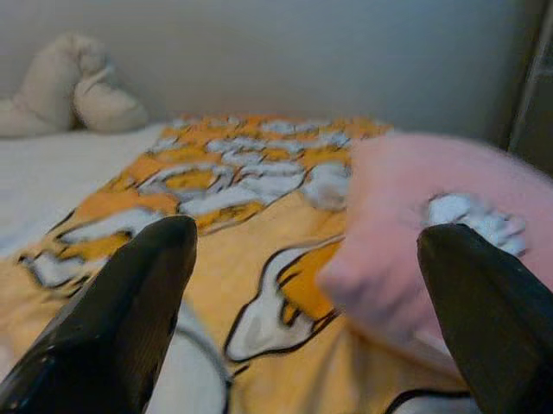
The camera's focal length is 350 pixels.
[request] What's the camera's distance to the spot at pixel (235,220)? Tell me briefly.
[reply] It's about 20.3 inches away.
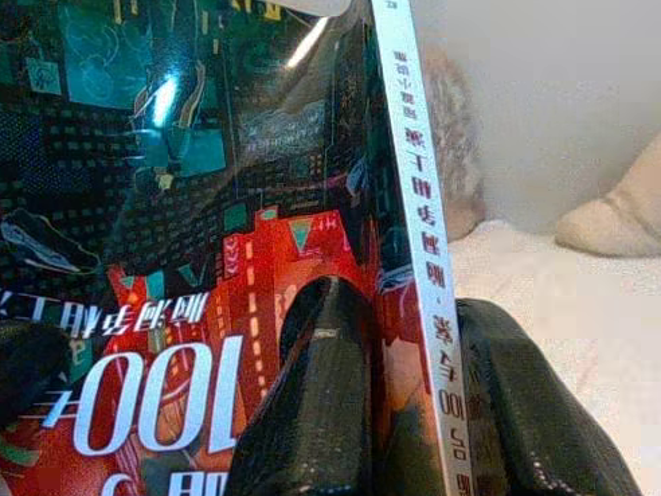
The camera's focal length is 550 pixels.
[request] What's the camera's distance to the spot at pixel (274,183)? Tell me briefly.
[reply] It's about 5.2 inches away.
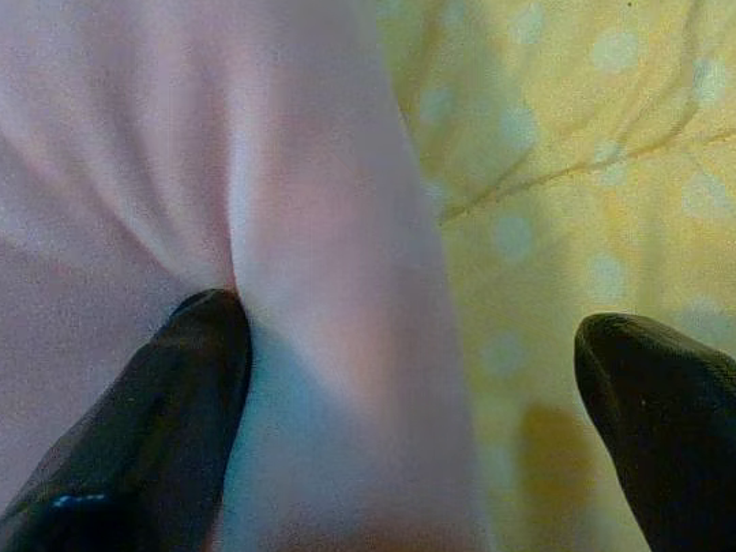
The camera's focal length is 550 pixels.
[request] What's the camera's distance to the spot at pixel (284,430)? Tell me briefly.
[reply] It's about 3.4 inches away.
